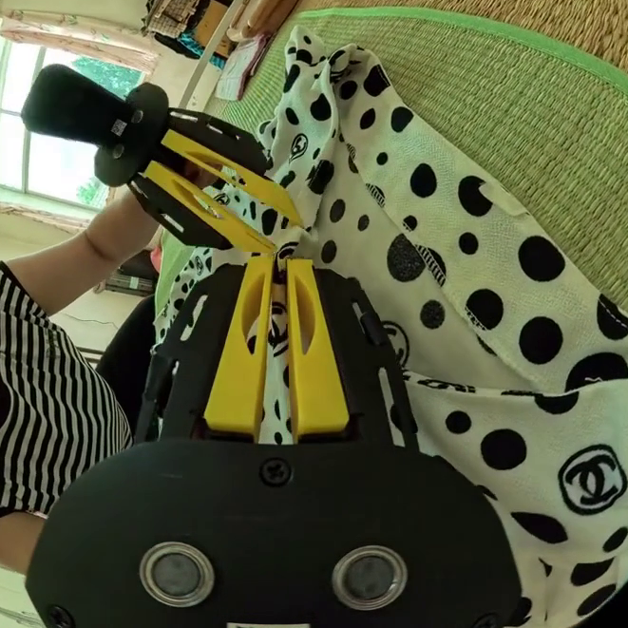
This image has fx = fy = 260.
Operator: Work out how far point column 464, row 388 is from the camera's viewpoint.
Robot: 14.1 centimeters.
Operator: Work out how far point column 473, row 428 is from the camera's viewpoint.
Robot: 13.2 centimeters.
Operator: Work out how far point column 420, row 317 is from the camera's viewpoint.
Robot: 17.0 centimeters.
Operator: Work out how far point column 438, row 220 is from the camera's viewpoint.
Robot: 15.9 centimeters.
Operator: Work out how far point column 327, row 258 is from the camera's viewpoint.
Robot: 23.9 centimeters.
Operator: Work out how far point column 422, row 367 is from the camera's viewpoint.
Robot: 16.9 centimeters.
